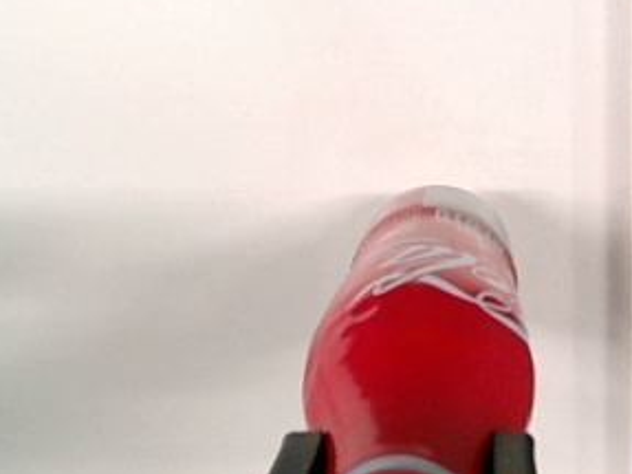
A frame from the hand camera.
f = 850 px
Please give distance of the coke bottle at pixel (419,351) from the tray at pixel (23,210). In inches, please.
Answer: 9.5
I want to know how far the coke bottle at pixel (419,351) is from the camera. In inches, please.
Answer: 6.5
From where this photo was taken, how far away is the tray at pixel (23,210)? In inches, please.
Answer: 14.2
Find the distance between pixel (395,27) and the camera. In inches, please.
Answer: 12.5
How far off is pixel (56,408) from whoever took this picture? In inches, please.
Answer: 15.0
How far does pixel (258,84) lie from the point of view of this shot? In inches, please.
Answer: 13.0
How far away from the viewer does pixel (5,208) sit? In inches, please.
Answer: 14.2
